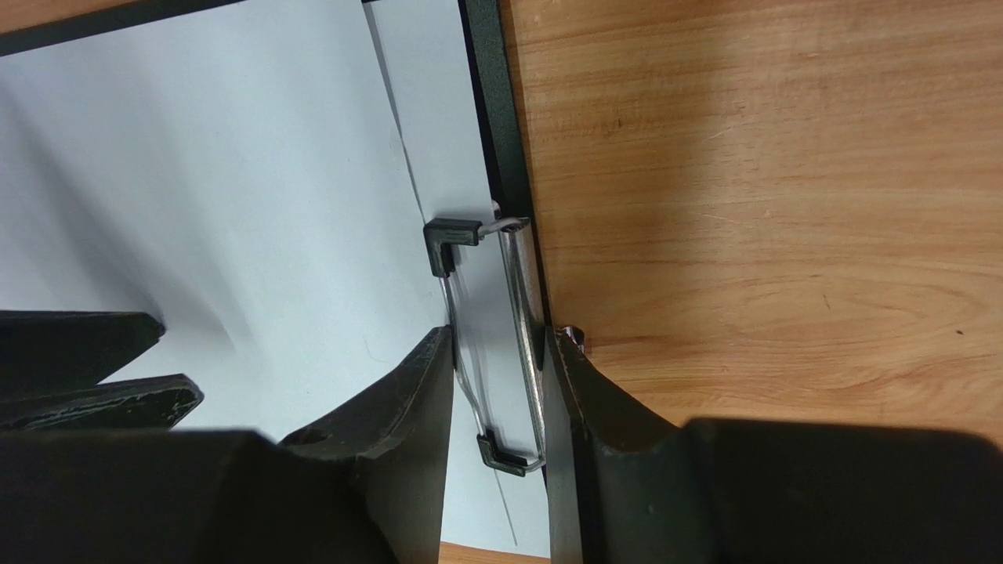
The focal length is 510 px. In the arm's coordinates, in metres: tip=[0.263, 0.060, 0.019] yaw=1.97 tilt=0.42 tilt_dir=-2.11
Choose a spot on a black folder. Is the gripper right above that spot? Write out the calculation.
Black folder: pixel (492, 106)
Spot straight below the gripper: (498, 326)
Error right in the picture ~ 0.000 m
Error up in the picture ~ 0.066 m
Picture right, in the arm's axes = (cos(yaw), sin(yaw)) = (cos(1.97), sin(1.97)) = (-0.389, 0.921)
Picture up, in the arm's axes = (-sin(yaw), cos(yaw)) = (-0.921, -0.389)
Move = error right * picture right + error up * picture up = 0.000 * (-0.389, 0.921) + 0.066 * (-0.921, -0.389) = (-0.061, -0.026) m
New position = tip + move = (0.263, 0.060) + (-0.061, -0.026) = (0.202, 0.034) m
Length of the move = sqrt((-0.061)**2 + (-0.026)**2) = 0.066 m
Lined up (within 0.02 m)? 0.066 >= 0.02, so no
